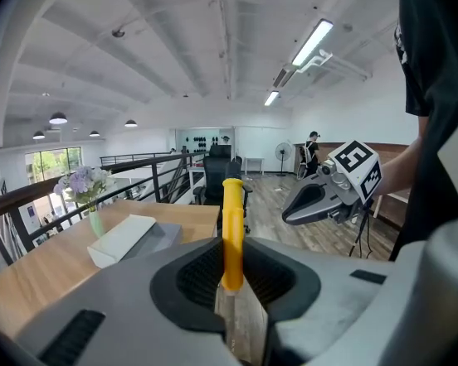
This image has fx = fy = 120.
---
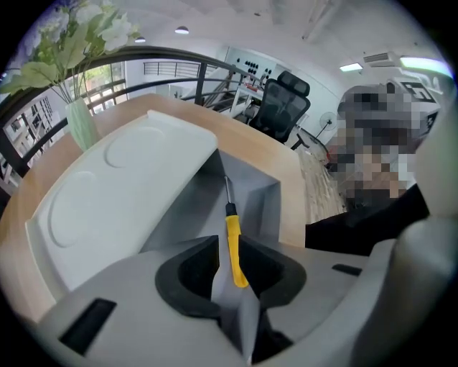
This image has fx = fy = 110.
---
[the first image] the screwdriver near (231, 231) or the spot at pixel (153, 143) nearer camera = The screwdriver near (231, 231).
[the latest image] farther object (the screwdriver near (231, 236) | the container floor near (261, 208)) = The container floor.
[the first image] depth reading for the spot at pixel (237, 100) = 4.70 metres.
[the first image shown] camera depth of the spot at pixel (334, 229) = 1.55 metres.
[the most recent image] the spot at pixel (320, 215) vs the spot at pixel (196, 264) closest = The spot at pixel (196, 264).
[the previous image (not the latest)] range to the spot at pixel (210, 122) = 4.97 metres.
